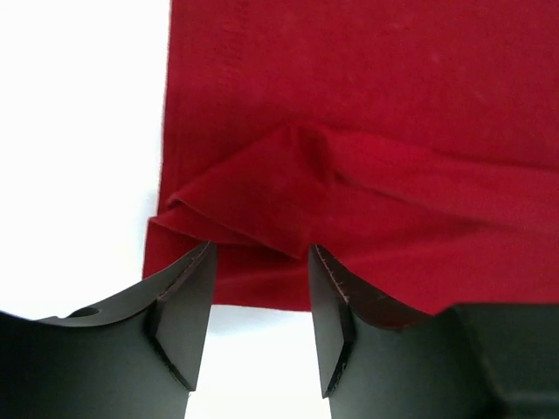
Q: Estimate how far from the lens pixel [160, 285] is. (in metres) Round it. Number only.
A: 0.10
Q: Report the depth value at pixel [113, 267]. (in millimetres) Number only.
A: 192
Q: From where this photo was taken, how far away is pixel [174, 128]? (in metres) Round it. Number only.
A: 0.16
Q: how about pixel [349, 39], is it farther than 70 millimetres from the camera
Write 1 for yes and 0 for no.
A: 1
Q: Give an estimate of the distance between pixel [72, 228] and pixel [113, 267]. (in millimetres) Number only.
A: 30
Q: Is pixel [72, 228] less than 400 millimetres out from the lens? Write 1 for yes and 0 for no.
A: 1
